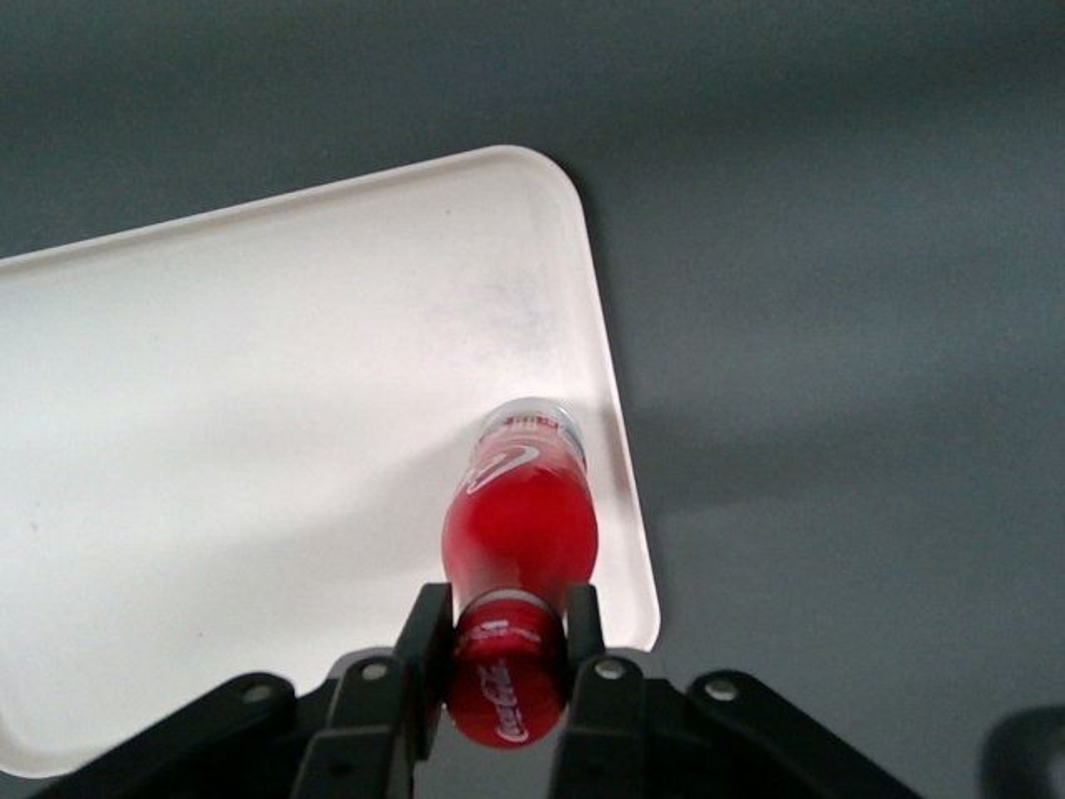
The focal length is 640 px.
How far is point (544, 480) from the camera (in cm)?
19.8
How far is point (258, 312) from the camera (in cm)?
30.0
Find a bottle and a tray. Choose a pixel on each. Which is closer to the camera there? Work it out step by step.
Bottle: at (520, 523), depth ≈ 18.2 cm
Tray: at (250, 392), depth ≈ 30.8 cm
Comparison: 18.2 < 30.8
Answer: bottle
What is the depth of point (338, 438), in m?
0.313
